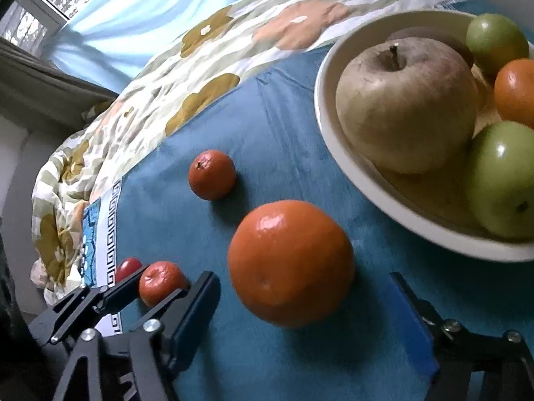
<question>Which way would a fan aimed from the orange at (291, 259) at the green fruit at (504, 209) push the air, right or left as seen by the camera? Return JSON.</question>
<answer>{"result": "right"}</answer>
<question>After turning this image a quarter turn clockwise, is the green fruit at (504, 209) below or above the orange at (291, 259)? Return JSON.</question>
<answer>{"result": "below"}</answer>
